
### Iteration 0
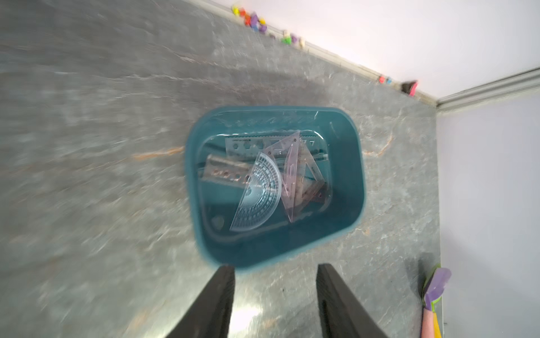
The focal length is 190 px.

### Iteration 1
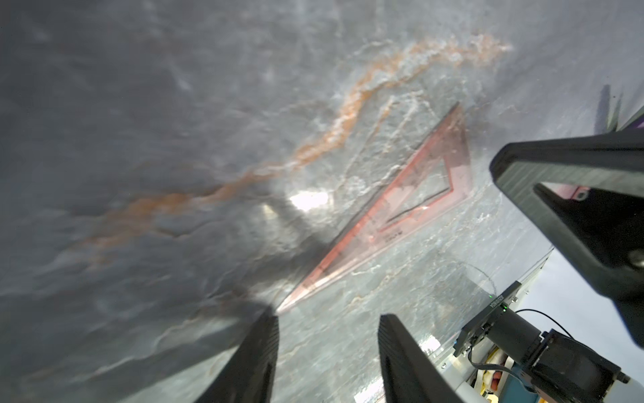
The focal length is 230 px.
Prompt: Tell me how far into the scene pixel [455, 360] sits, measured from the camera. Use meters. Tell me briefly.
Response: Estimated at 0.419 meters.

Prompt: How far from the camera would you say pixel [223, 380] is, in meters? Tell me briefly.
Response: Roughly 0.060 meters.

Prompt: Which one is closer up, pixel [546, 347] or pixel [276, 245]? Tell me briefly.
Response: Pixel [276, 245] is closest.

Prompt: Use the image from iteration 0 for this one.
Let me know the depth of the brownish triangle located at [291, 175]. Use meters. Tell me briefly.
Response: Estimated at 0.307 meters.

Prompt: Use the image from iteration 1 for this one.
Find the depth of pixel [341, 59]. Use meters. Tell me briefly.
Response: The camera is 0.066 meters from pixel [341, 59].

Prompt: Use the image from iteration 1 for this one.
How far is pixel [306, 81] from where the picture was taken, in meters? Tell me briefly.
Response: I'd estimate 0.064 meters.

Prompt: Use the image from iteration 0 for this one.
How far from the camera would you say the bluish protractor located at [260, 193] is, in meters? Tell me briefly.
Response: Looks like 0.280 meters.

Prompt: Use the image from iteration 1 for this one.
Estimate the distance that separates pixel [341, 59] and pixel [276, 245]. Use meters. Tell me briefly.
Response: Around 0.061 meters.

